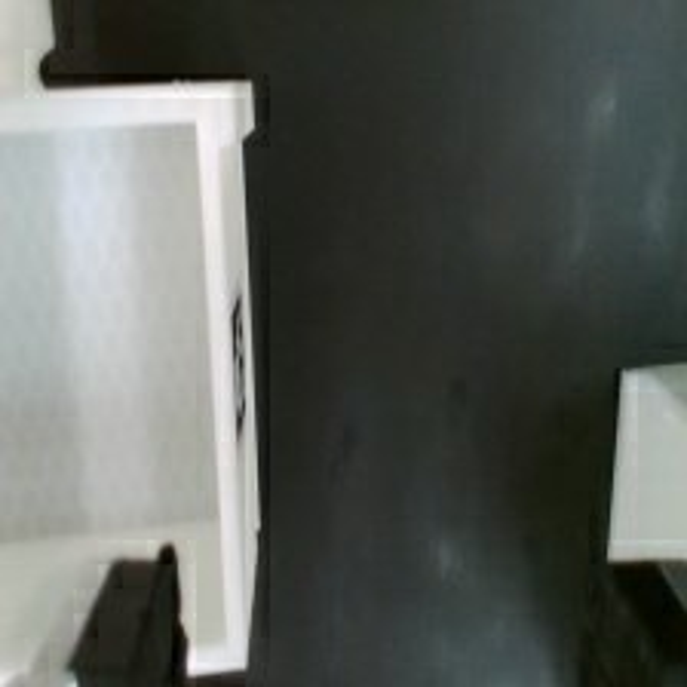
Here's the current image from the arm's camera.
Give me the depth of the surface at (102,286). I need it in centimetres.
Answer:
Somewhere near 14.9 cm.
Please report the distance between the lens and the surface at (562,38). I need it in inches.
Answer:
About 6.0 in from the camera.
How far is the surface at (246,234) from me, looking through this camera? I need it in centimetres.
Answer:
The camera is 15.3 cm from the surface at (246,234).
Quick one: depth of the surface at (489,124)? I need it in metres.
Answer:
It's about 0.155 m away.
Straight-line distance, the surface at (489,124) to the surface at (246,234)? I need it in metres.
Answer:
It comes to 0.079 m.
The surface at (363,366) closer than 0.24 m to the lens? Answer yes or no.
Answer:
yes
